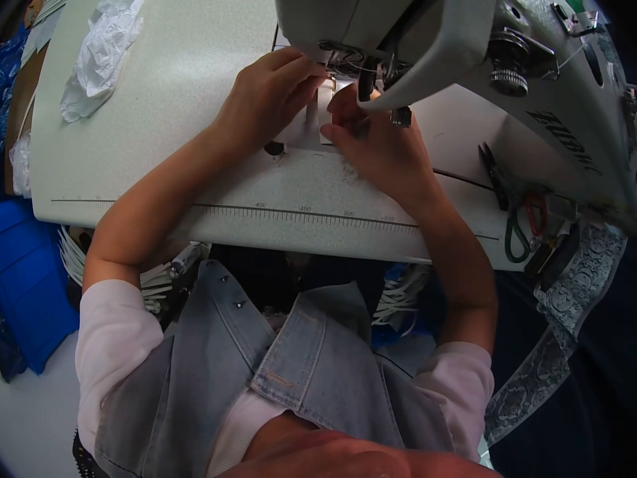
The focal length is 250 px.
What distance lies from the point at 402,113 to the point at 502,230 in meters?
0.292

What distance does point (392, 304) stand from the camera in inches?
34.25

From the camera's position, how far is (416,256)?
0.305m

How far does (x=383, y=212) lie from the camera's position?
0.913 ft

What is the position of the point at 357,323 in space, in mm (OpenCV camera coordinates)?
(77, 164, 453)

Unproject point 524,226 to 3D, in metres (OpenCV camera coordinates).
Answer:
(0.333, -0.020, 0.290)

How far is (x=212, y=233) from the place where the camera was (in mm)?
275

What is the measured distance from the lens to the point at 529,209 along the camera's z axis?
278 mm

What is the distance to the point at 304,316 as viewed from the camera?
27.3cm

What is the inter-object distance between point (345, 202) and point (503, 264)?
28.8 cm

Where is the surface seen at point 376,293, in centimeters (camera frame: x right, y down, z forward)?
(12.1, 11.3, 49.1)

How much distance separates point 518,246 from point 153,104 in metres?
0.558

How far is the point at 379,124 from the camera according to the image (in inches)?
7.09

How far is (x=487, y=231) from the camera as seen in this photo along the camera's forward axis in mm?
295

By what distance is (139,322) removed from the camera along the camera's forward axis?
0.616ft

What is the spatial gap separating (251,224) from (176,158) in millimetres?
114

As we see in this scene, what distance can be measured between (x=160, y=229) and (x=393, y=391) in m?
0.301
